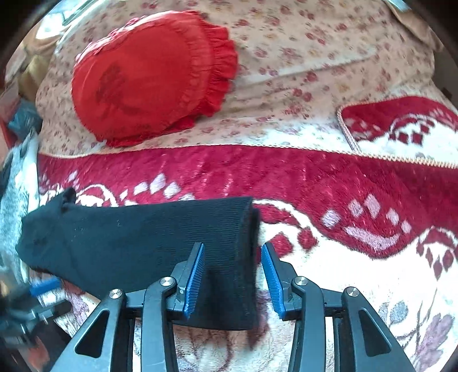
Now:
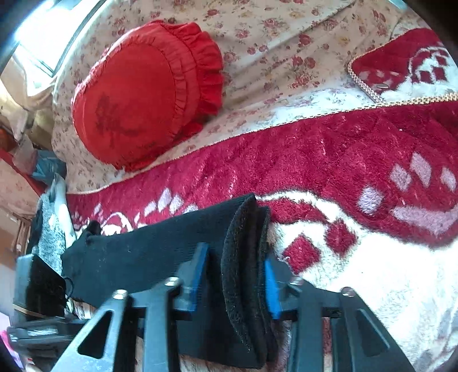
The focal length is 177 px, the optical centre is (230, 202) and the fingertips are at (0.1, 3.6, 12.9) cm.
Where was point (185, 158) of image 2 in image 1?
[182, 150]
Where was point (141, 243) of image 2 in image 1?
[131, 222]
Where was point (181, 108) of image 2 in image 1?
[184, 102]
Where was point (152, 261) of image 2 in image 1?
[143, 242]
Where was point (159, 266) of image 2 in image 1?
[151, 248]
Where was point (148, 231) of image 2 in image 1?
[141, 212]
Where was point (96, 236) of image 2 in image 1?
[73, 205]
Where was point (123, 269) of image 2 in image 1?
[106, 245]
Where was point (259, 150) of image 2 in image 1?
[253, 163]
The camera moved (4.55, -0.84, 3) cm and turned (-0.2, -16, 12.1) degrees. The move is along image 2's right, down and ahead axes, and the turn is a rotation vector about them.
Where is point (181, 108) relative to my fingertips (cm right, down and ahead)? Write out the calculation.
In image 1: (184, 102)
Lens distortion: too large to triangulate
Depth by eye ≈ 27.5 cm
Right of the camera ≈ -8.8 cm
Down from the camera ≈ -16.9 cm
From the fingertips = (right, down, depth) − fingertips = (-8.8, -16.9, 27.5) − (0.1, 3.6, 12.9) = (-8.9, -20.5, 14.6) cm
Is that point where the fingertips would close? no
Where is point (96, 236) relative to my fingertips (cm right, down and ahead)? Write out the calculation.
In image 1: (73, 205)
Lens distortion: too large to triangulate
Depth by eye ≈ 22.9 cm
Right of the camera ≈ -22.2 cm
Down from the camera ≈ 5.6 cm
From the fingertips = (right, down, depth) − fingertips = (-22.2, 5.6, 22.9) − (0.1, 3.6, 12.9) = (-22.3, 2.0, 10.0) cm
Is that point where the fingertips would close? no
